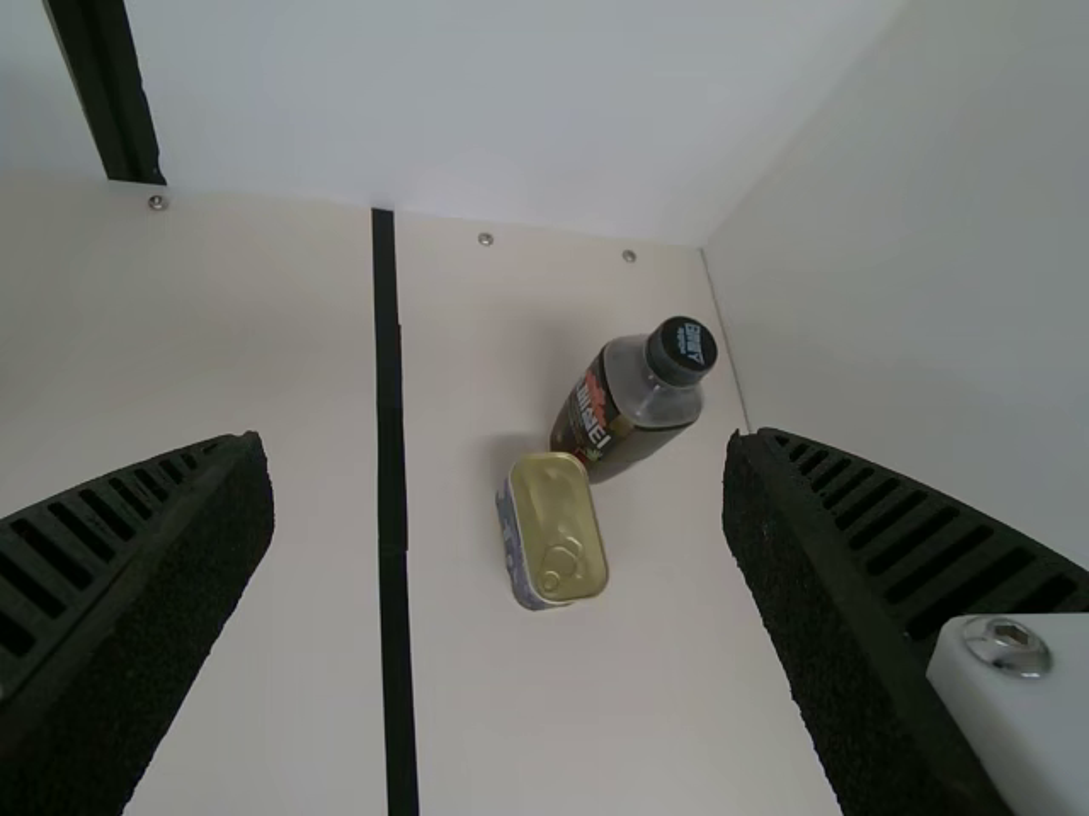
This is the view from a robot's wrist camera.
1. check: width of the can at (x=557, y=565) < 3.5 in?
yes
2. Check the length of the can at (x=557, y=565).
3.9 in
